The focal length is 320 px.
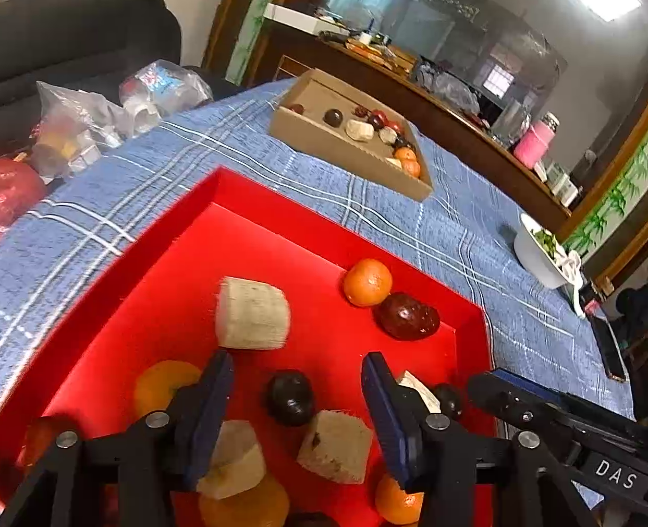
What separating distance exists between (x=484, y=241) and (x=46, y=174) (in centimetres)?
86.4

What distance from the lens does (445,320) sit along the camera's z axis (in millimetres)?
248

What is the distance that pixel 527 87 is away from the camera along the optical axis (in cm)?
76.8

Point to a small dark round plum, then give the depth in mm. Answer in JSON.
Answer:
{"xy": [290, 396], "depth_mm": 132}

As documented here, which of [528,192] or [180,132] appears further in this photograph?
[528,192]

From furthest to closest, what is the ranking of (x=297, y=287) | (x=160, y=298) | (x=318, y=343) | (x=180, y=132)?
(x=180, y=132), (x=297, y=287), (x=318, y=343), (x=160, y=298)

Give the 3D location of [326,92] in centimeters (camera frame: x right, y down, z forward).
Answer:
(0.9, -31.9, 53.7)

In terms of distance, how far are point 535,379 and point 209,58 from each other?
1433mm

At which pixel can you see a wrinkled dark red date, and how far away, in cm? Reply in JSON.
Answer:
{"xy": [407, 315], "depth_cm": 20.2}

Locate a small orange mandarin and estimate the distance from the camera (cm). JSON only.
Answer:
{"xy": [367, 282], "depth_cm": 20.3}

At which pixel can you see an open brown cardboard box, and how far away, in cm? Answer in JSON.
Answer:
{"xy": [317, 139], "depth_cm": 32.5}

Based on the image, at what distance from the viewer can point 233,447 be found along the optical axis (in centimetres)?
9.1

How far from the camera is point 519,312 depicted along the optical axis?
0.334m

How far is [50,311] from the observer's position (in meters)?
0.110

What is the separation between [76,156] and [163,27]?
63.5 cm

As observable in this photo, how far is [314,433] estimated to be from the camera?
123 mm

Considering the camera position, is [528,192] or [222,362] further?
[528,192]

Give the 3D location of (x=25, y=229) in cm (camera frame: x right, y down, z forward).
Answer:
(-17.9, -2.3, 12.9)

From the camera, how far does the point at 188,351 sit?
5.68 inches

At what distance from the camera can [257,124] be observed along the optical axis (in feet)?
1.071

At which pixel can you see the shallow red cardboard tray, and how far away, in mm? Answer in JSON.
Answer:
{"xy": [176, 207], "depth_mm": 166}

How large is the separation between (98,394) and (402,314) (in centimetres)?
17.9
